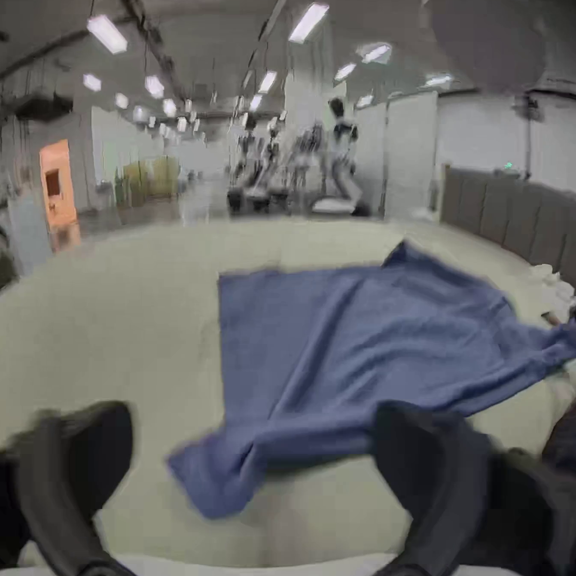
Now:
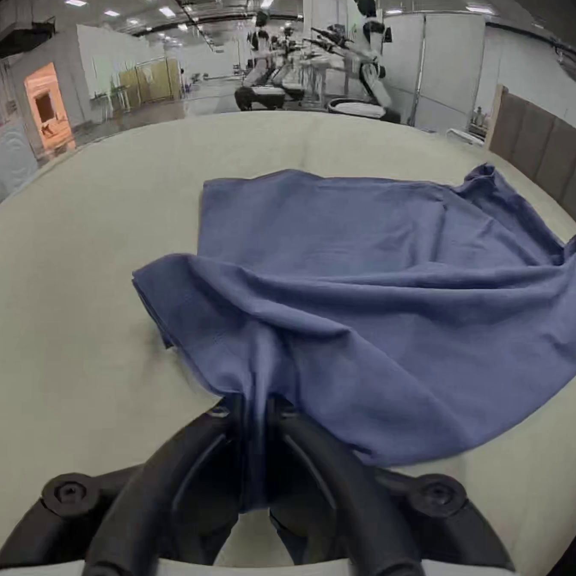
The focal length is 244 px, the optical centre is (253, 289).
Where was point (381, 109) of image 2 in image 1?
[352, 204]
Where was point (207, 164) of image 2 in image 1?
[221, 263]
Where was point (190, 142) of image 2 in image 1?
[205, 246]
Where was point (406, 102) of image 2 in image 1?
[375, 191]
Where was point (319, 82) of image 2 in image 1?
[300, 182]
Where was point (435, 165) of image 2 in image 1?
[375, 250]
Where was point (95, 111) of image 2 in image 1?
[99, 198]
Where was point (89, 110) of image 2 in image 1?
[94, 197]
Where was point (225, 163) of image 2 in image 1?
[232, 263]
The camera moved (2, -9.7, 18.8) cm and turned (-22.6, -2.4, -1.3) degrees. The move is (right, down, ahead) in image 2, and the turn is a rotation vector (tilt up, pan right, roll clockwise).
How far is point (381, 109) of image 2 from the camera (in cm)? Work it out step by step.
Same point in image 1: (352, 204)
Lens distortion: too large to triangulate
Depth by eye: about 168.0 cm
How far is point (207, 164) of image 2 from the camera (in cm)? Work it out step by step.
Same point in image 1: (221, 263)
Lens distortion: too large to triangulate
Depth by eye: about 34.5 cm
